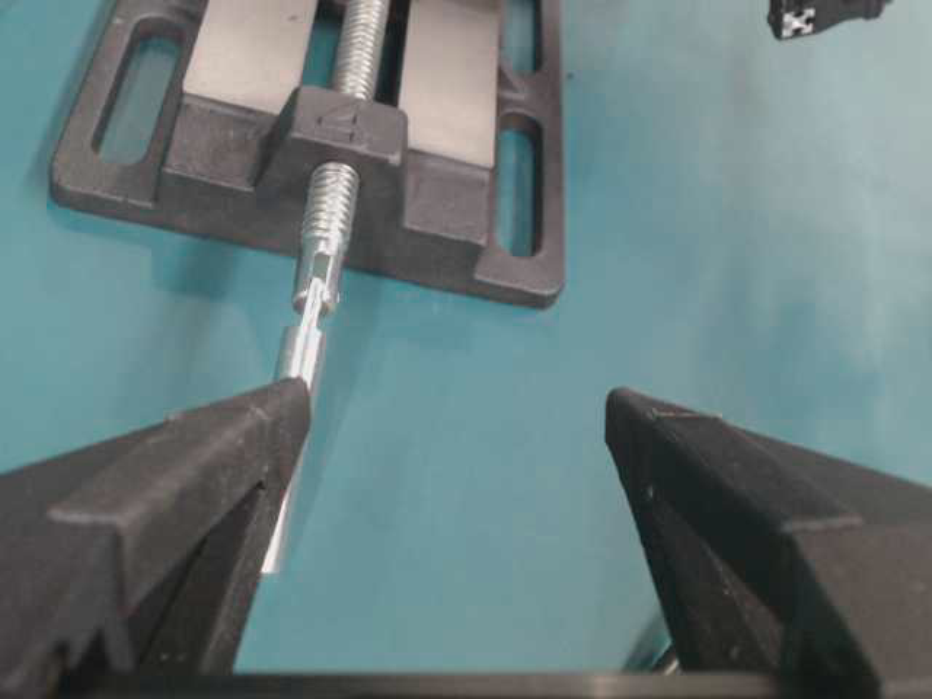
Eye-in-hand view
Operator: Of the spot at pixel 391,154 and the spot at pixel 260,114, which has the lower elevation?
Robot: The spot at pixel 260,114.
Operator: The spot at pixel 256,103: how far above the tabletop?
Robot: 2.7 centimetres.
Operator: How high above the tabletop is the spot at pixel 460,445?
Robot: 0.0 centimetres.
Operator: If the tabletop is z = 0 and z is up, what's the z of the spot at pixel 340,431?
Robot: 0.0 centimetres.
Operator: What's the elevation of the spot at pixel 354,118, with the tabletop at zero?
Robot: 5.0 centimetres.
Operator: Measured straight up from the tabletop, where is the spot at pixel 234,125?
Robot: 2.6 centimetres.
